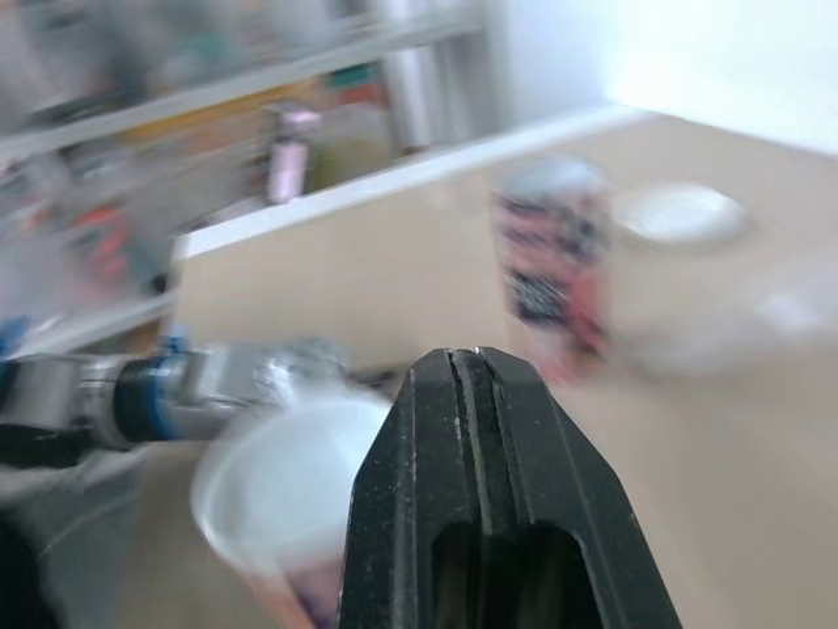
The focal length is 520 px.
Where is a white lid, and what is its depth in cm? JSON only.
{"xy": [271, 488], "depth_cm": 17.0}
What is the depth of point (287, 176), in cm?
100.0
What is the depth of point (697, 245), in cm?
48.0
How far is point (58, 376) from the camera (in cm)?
33.9
